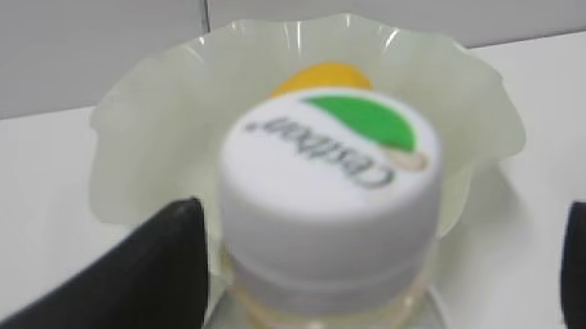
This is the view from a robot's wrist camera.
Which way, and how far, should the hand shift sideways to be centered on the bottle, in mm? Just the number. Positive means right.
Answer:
-8
